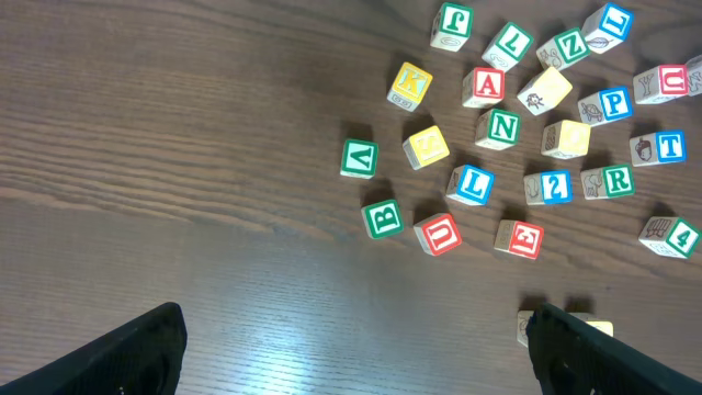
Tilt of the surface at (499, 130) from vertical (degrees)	89°
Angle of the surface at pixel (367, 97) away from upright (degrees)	90°
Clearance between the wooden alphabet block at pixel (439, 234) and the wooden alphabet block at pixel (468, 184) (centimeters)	2 centimeters
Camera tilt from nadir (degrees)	5°
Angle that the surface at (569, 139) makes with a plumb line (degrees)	89°
